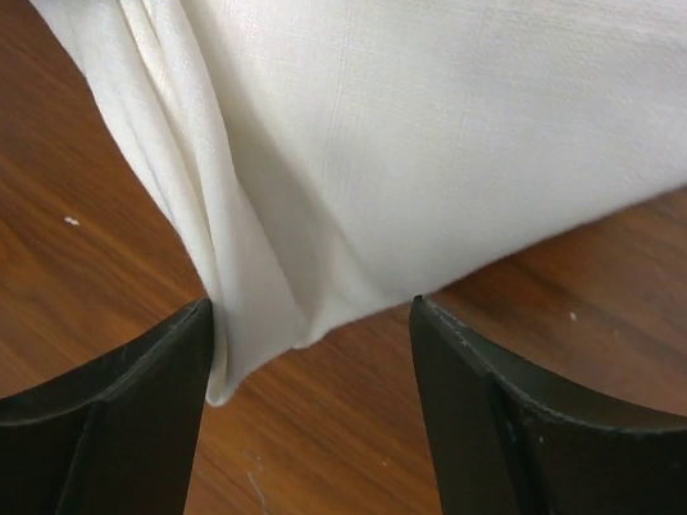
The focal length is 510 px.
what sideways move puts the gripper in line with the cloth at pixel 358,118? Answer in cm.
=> 1.3cm right, approximately.
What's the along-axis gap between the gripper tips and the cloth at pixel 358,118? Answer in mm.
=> 38mm in the pointing direction.
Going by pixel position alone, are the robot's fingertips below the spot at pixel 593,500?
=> No.
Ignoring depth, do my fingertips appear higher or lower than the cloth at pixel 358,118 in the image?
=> In the image, the fingertips appear lower than the cloth at pixel 358,118.
